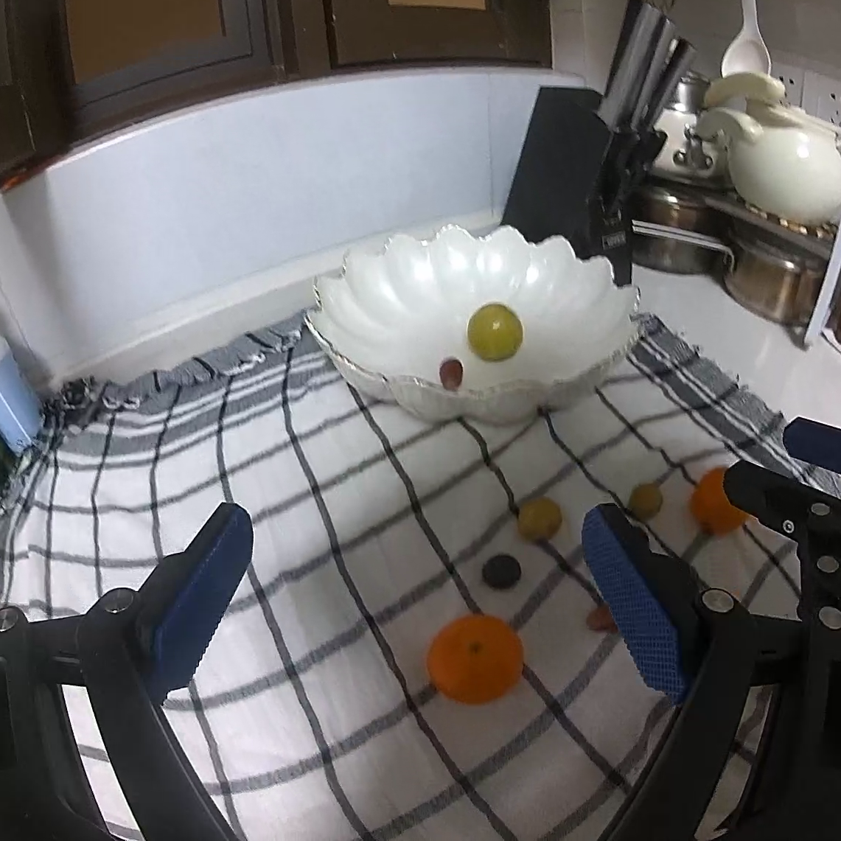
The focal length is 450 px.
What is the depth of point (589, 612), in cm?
21.4
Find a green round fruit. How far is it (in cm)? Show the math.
Position in the image: (494, 330)
Opposite edges: (474, 313), (514, 353)
Span in the image = √((514 − 474)² + (353 − 313)²) = 57 px
Physical span ≈ 4.7 cm
Distance = focal length × physical span ÷ span in the image = 450 × 4.7 ÷ 57 = 37.1 cm
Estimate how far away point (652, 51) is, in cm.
27.9
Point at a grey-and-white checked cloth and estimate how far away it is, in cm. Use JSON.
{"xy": [313, 726], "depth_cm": 17.5}
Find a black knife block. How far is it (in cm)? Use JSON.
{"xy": [563, 180], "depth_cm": 41.4}
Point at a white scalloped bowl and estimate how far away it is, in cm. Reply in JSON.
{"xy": [387, 320], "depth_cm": 44.0}
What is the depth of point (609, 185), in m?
0.39
